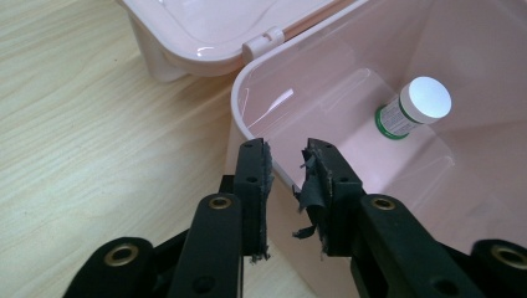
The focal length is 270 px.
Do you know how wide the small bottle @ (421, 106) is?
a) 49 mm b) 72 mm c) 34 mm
c
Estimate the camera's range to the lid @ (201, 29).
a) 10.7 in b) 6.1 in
b
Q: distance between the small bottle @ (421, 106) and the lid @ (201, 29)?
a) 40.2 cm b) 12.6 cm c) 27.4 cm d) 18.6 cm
d
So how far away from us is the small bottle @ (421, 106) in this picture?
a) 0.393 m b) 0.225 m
b
